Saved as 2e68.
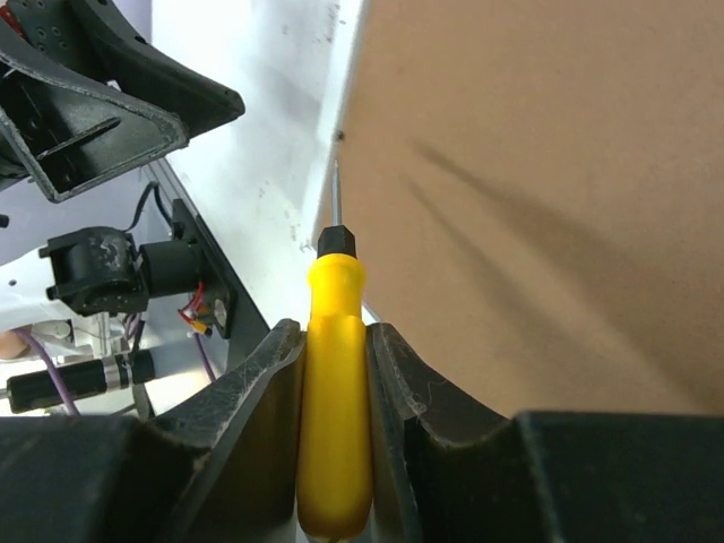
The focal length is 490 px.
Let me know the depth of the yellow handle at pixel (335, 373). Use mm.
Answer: 119 mm
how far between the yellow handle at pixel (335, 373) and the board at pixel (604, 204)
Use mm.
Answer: 102 mm
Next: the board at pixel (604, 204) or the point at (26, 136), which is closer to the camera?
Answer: The board at pixel (604, 204)
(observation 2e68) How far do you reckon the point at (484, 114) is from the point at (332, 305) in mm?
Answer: 102 mm
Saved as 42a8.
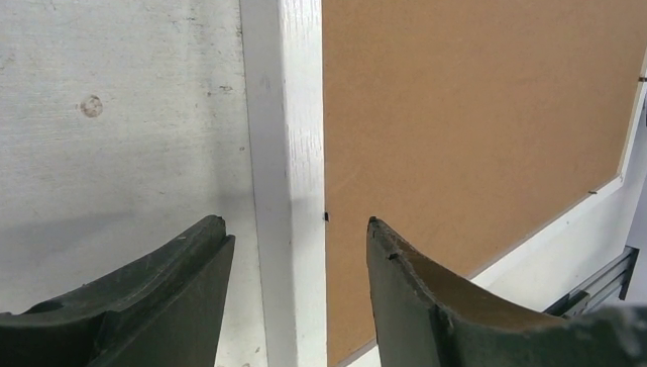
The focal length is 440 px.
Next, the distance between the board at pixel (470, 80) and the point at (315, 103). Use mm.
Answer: 111 mm
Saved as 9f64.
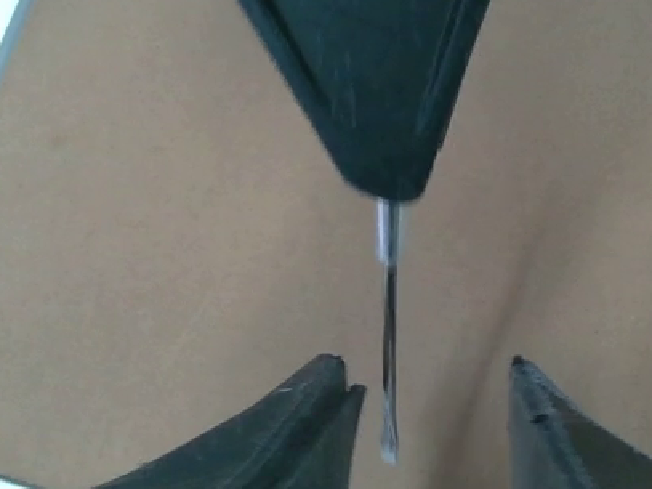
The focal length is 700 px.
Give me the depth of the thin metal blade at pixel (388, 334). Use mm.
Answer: 223 mm
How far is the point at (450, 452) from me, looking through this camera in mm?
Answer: 207 mm
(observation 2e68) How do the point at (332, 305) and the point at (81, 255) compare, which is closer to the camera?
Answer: The point at (332, 305)
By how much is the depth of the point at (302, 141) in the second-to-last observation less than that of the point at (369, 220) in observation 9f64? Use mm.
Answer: 74 mm
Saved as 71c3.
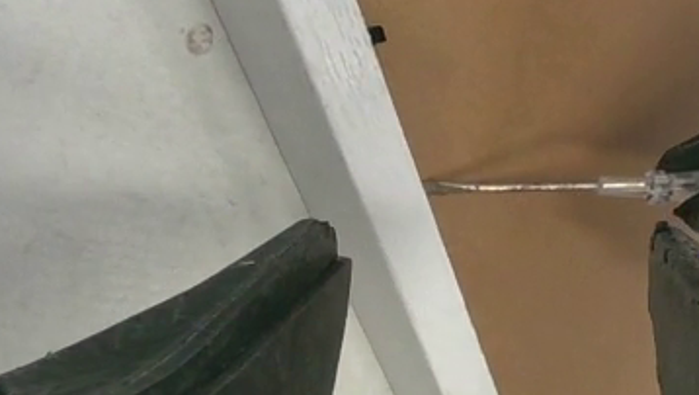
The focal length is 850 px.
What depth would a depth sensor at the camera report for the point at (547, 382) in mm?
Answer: 284 mm
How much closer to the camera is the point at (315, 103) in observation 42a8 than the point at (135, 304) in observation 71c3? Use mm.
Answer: 35 mm
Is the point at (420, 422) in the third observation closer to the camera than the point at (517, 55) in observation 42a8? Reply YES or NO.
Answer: YES
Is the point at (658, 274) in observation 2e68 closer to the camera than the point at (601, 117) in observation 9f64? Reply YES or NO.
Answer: YES
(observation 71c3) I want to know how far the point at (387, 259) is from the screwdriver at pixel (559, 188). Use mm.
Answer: 69 mm
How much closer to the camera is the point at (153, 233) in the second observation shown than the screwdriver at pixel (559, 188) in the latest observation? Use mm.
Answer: 93 mm
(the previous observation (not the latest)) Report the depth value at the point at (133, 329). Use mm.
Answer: 249 mm
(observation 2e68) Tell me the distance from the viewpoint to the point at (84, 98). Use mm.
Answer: 233 mm
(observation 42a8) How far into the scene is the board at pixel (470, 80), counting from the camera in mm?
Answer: 233 mm
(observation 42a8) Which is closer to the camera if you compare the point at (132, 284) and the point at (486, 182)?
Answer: The point at (132, 284)
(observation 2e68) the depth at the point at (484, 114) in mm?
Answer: 189 mm
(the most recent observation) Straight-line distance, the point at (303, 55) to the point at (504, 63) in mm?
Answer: 72 mm
